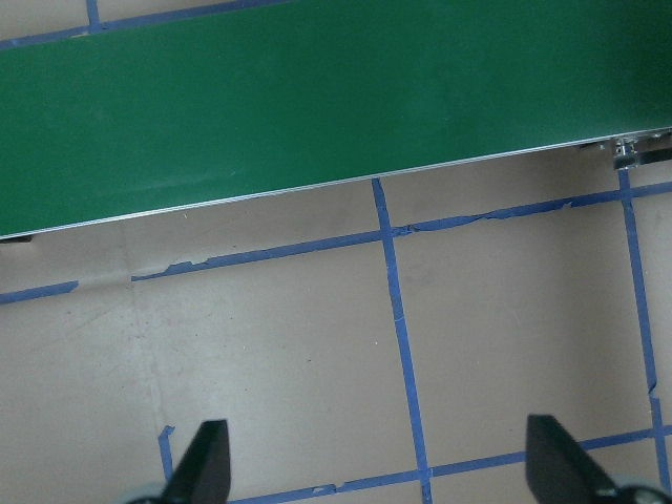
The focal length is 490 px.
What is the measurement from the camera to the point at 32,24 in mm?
463

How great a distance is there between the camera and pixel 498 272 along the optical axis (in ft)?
1.573

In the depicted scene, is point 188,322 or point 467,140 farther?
point 188,322

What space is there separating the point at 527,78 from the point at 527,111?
0.028m

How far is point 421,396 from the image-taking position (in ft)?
1.582

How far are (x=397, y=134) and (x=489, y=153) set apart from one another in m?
0.079

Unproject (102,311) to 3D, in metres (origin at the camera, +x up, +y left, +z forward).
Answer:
(-0.059, 0.232, 0.473)

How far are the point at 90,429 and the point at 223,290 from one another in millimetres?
190

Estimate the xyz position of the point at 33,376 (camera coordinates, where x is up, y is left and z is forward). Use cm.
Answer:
(-12.3, 30.1, 47.4)

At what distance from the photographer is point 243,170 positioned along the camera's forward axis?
403 millimetres

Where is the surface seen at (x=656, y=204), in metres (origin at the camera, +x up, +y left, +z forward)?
(0.047, -0.314, 0.480)

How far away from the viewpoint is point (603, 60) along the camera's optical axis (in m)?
0.405

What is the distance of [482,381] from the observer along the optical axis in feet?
1.585

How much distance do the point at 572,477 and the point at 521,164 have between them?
0.405 metres

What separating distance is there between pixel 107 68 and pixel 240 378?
302 mm

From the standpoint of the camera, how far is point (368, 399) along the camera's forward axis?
1.579 ft

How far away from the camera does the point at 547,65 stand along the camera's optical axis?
1.325 feet

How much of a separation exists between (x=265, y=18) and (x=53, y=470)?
1.549 feet

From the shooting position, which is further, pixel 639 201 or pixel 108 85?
pixel 639 201

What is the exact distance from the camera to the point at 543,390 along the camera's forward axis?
485 millimetres
